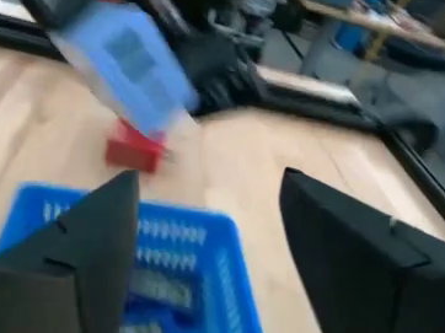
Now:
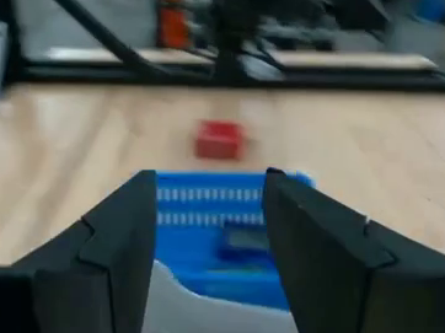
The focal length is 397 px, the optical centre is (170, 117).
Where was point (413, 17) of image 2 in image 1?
[332, 43]
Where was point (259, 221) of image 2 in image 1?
[174, 262]
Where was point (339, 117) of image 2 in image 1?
[266, 140]
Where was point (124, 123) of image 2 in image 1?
[30, 103]
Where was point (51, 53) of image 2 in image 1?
out of view
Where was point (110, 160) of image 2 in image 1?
[1, 148]
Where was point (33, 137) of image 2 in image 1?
out of view
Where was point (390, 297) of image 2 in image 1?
on the gripper
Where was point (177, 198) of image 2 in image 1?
hidden
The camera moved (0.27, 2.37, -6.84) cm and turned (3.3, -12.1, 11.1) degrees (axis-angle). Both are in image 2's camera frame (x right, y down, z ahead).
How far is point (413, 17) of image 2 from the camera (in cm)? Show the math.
Match in image 1: (332, 43)
Lens distortion: small
Corrected for the turn = (332, 43) rotated by (-3.3, 12.1, -11.1) degrees = (420, 18)
Shift in x = 420 - 413 = 7 px, too small to triangulate
Depth by eye ≈ 351.4 cm
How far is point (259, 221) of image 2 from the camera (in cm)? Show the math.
Match in image 1: (174, 262)
Lens distortion: small
Corrected for the turn = (174, 262) rotated by (-3.3, 12.1, -11.1) degrees = (292, 282)
Shift in y = 282 - 221 = 61 px
Pixels from centre = 282 - 117 = 165 px
Depth = (focal length × move down - pixels from centre × move ahead) / shift = (397 × 2.37 - 165 × (-6.84)) / 61 = (940.89 - (-1128.6)) / 61 = 2069.49 / 61 = 33.9 cm
